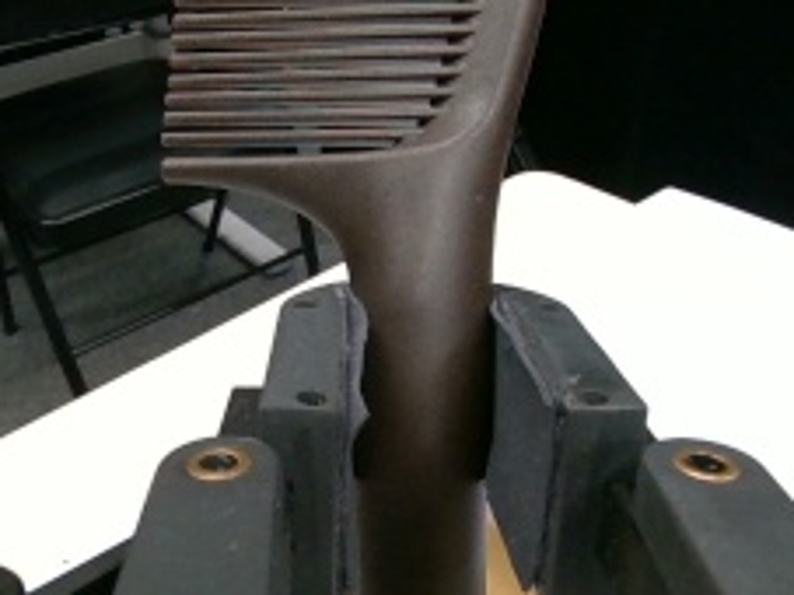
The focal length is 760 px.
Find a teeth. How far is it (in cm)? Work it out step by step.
Location: (323, 26)
Edges: (173, 42), (470, 42)
Apparent size = 470 - 173 = 297 px
True size ≈ 4.0 cm
Depth = focal length × true size / apparent size = 760 × 4.0 / 297 = 10.2 cm
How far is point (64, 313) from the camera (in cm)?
143.5
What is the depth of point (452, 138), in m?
0.097
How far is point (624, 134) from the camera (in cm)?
127.6
